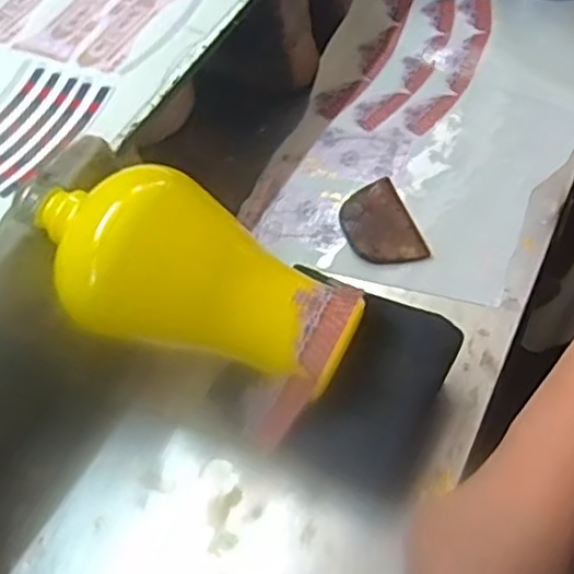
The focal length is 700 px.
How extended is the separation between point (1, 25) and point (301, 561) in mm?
491

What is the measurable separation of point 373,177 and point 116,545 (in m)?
0.358

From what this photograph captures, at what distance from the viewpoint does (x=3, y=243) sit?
17.68 inches

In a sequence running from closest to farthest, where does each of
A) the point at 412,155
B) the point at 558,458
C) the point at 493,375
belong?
the point at 558,458 → the point at 493,375 → the point at 412,155

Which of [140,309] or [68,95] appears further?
[68,95]

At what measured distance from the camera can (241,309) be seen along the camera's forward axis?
0.419 metres

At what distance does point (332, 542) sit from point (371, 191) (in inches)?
11.55

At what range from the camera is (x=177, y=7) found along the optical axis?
0.595 metres

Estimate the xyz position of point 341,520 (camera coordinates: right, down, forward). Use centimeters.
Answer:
(3.9, 15.6, 46.8)

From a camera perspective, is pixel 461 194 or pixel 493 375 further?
pixel 461 194

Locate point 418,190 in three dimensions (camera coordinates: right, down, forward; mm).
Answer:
(118, -86, 606)

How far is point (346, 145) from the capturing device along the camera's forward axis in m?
0.657

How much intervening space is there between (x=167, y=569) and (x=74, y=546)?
7.0cm

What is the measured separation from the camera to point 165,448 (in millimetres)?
527

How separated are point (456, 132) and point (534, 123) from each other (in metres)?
0.077

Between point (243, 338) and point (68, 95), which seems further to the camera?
point (68, 95)

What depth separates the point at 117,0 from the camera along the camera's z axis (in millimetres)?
618

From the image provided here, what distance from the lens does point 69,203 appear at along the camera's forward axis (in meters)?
0.452

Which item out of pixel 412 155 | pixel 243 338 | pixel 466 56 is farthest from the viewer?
pixel 466 56

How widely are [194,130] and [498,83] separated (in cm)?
29.9

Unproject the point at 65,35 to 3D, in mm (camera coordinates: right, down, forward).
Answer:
(-171, -202, 606)

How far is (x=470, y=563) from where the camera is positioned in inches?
13.42

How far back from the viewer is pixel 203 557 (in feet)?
1.572
